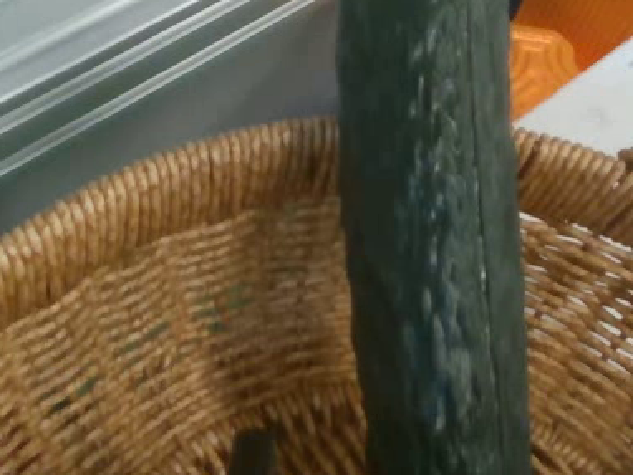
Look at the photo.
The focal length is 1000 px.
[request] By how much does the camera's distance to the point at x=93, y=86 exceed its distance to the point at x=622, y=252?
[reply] 16.5 cm
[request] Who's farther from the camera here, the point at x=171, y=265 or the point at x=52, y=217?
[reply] the point at x=171, y=265
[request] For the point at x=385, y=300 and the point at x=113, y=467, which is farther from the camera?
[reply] the point at x=113, y=467
